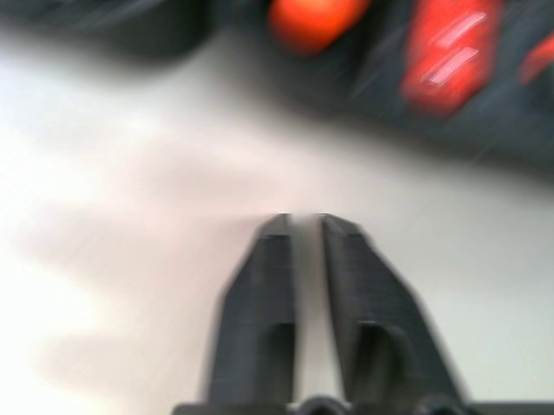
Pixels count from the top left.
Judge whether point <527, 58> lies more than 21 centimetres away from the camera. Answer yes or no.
no
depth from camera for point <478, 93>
9.8 centimetres
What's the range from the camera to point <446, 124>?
9.9 centimetres
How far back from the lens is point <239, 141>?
10.9 centimetres
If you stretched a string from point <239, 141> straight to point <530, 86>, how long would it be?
8.7 centimetres
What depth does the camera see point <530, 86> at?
9.9 centimetres
